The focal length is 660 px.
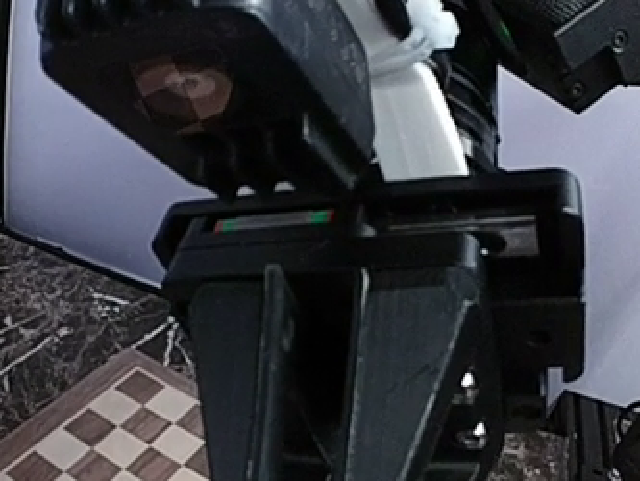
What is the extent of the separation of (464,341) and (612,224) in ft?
1.785

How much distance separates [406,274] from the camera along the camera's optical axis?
0.404ft

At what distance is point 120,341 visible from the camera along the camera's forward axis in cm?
59.2

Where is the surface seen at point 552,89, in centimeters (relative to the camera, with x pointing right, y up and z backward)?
(7.4, 4.8, -19.9)

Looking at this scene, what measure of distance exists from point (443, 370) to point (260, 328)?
0.125 feet

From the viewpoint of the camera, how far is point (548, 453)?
581 millimetres

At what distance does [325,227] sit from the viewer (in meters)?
0.139

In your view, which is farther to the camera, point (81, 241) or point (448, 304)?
point (81, 241)

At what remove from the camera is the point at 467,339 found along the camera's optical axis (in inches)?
4.62

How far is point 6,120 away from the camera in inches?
28.87

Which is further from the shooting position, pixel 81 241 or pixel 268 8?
pixel 81 241

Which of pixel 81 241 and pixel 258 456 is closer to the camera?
pixel 258 456

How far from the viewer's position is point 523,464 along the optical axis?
55.9cm

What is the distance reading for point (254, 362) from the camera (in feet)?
0.418

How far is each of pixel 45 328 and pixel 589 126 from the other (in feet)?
1.766

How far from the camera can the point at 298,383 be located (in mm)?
140

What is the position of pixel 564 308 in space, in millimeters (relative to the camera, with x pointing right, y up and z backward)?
(54, -15, -138)

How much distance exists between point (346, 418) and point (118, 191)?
65.2 cm

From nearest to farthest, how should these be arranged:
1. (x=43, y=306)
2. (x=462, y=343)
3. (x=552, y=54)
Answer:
(x=462, y=343) → (x=552, y=54) → (x=43, y=306)

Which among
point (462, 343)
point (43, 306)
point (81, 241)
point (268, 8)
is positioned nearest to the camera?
point (268, 8)

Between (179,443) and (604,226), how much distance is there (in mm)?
433

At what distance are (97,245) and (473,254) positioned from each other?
2.282ft

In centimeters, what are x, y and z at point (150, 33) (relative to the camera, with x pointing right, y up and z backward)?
(-2.0, 2.5, -7.5)
